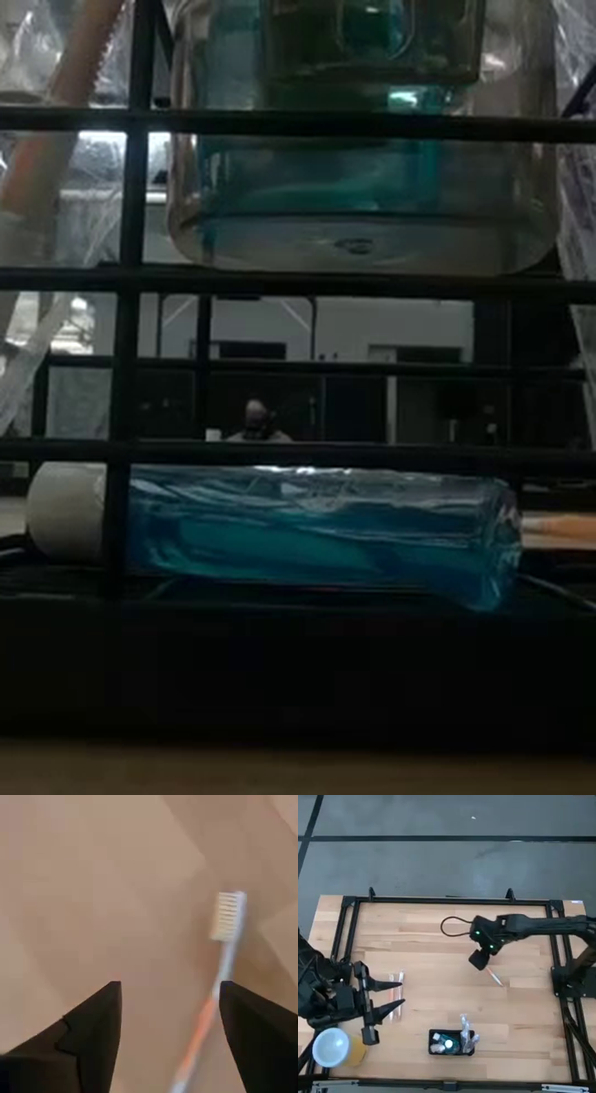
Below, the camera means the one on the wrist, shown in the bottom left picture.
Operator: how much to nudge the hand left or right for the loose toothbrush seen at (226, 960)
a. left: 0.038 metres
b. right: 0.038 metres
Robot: b.
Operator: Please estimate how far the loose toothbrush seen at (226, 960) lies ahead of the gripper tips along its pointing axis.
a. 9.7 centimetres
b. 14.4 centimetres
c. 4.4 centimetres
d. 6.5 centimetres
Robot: d.
